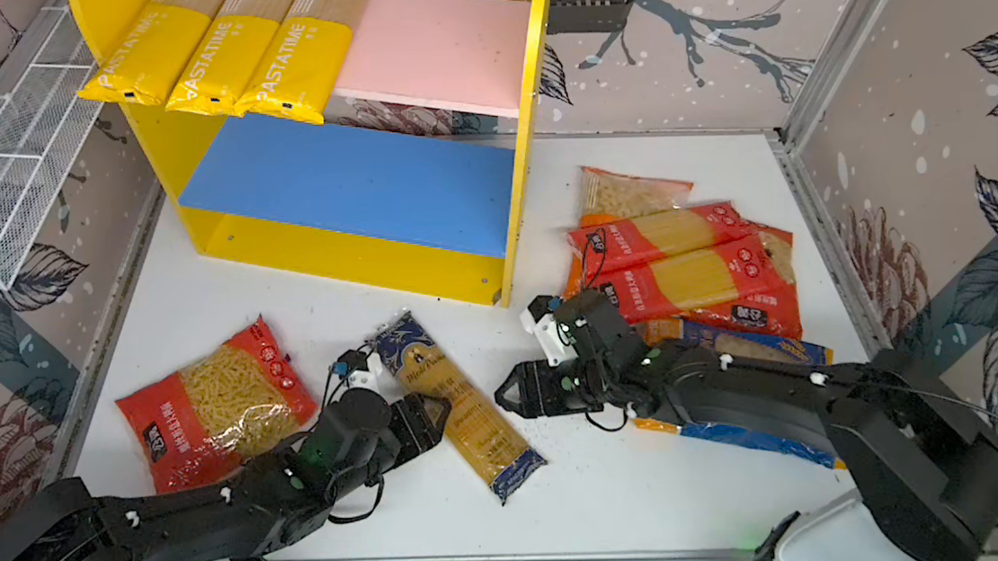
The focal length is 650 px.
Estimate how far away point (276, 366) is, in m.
0.910
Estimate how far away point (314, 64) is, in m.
0.729
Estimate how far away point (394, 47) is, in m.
0.769
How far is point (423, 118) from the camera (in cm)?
125.9
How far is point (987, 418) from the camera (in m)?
0.829
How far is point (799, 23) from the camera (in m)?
1.087
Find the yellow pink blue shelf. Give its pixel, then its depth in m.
(415, 175), 0.990 m
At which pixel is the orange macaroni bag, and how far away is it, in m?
(605, 198), 1.081 m
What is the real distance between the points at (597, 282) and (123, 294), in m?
0.767
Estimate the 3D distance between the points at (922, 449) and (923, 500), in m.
0.059
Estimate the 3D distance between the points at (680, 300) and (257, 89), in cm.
65.5
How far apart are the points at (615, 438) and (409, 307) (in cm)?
34.4
